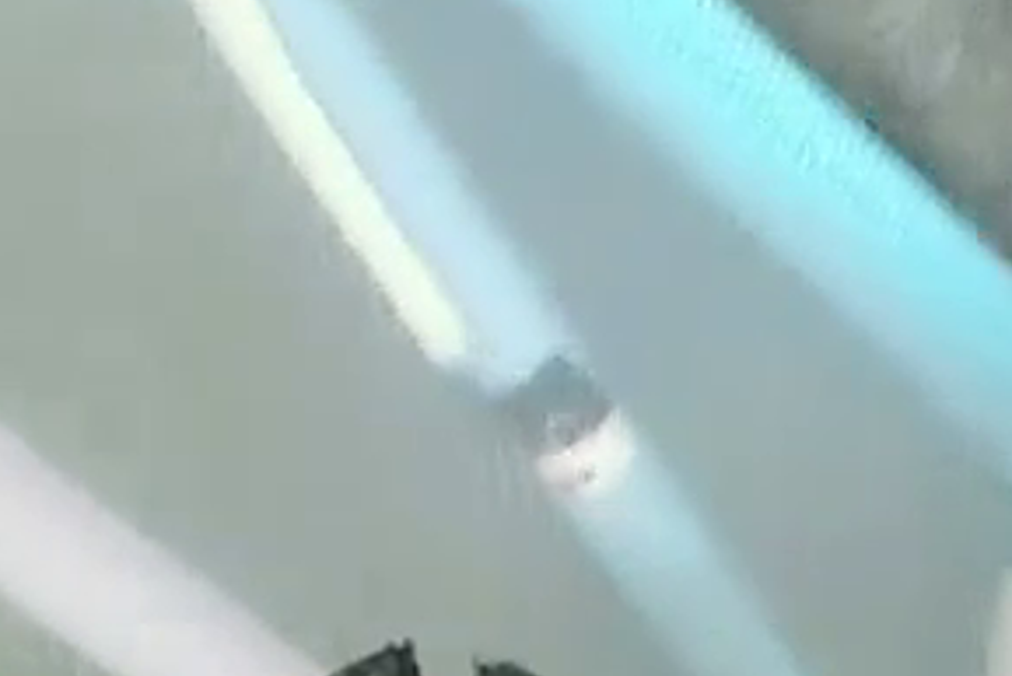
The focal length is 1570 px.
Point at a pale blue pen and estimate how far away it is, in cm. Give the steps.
Pixel: (477, 313)
Edges: (480, 394), (569, 333)
Span in pixels = √((569 - 480)² + (394 - 333)²) = 108 px
True span ≈ 1.3 cm
Distance from the camera = focal length × true span / span in pixels = 1570 × 1.3 / 108 = 18.9 cm
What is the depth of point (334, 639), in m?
0.18
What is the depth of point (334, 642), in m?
0.18
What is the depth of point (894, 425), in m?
0.19
